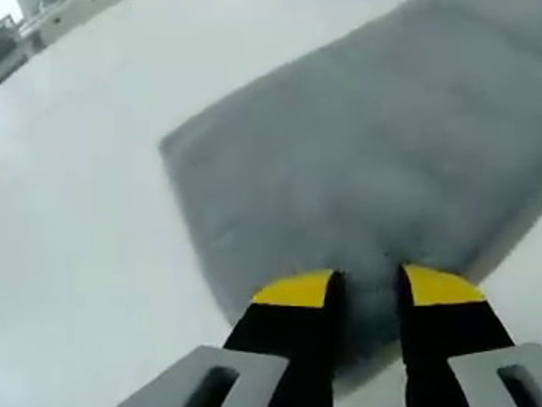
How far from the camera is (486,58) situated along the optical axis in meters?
0.164

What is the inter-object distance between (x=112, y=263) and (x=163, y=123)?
0.125m

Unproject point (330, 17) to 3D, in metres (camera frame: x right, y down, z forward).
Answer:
(0.053, -0.188, 0.295)

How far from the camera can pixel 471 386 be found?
5.3cm

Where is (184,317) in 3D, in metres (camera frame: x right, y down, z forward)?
(-0.045, 0.056, 0.152)

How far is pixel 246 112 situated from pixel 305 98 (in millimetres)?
38

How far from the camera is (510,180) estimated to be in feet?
0.406

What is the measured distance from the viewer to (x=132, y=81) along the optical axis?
343mm

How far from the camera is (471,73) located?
0.162m

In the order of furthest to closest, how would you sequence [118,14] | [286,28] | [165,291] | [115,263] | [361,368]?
[118,14], [286,28], [115,263], [165,291], [361,368]

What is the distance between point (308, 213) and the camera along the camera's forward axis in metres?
0.148

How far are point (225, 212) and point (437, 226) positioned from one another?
0.324ft

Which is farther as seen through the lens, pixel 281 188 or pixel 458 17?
pixel 458 17

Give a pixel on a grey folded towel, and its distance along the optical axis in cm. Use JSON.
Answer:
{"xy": [398, 123], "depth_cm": 15.9}

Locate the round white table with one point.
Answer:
(53, 205)

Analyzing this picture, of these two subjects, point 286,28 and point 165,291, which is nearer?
point 165,291

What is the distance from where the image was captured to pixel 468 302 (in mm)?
82

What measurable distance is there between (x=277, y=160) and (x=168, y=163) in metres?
0.084

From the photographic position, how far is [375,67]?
0.623ft
